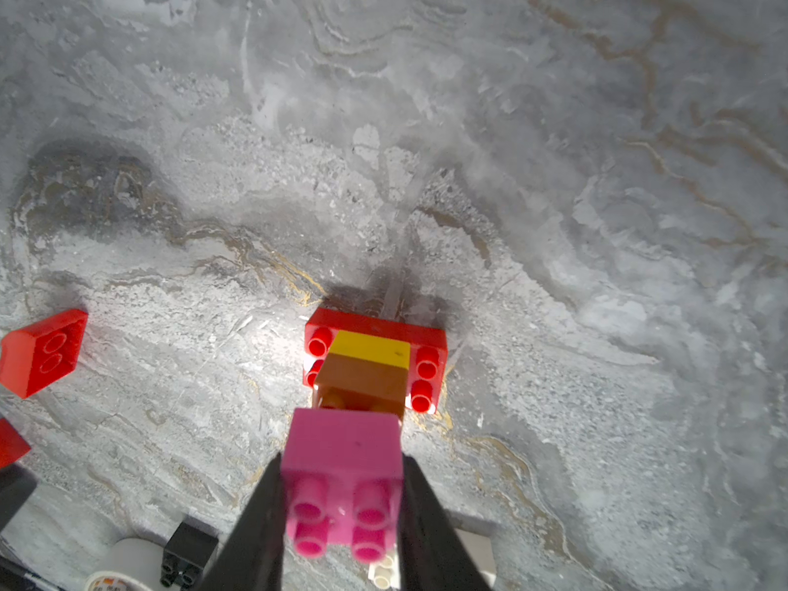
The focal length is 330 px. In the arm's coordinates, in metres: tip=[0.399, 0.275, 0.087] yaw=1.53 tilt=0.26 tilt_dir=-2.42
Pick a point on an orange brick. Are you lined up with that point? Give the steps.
Orange brick: pixel (363, 381)
Spot straight below the gripper: (347, 477)
Offset right in the image ≈ 0.000 m
Offset up in the image ≈ 0.010 m
Image right, in the arm's axes = (cos(yaw), sin(yaw)) = (cos(1.53), sin(1.53)) = (0.041, 0.999)
Image up, in the arm's axes = (-sin(yaw), cos(yaw)) = (-0.999, 0.041)
Move = offset right × image right + offset up × image up = 0.000 × (0.041, 0.999) + 0.010 × (-0.999, 0.041) = (-0.010, 0.000) m
Goal = tip + move = (0.399, 0.275) + (-0.010, 0.000) = (0.389, 0.275) m
Length of the move = √((-0.010)² + 0.000²) = 0.010 m
Lined up (within 0.02 m)? 0.010 < 0.02, so yes
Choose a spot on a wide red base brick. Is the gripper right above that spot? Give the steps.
Wide red base brick: pixel (376, 321)
Spot straight below the gripper: (347, 477)
Offset right in the image ≈ 0.000 m
Offset up in the image ≈ 0.018 m
Image right, in the arm's axes = (cos(yaw), sin(yaw)) = (cos(1.53), sin(1.53)) = (0.041, 0.999)
Image up, in the arm's axes = (-sin(yaw), cos(yaw)) = (-0.999, 0.041)
Move = offset right × image right + offset up × image up = 0.000 × (0.041, 0.999) + 0.018 × (-0.999, 0.041) = (-0.018, 0.001) m
Goal = tip + move = (0.399, 0.275) + (-0.018, 0.001) = (0.381, 0.276) m
Length of the move = √((-0.018)² + 0.001²) = 0.018 m
Lined up (within 0.02 m)? 0.018 < 0.02, so yes
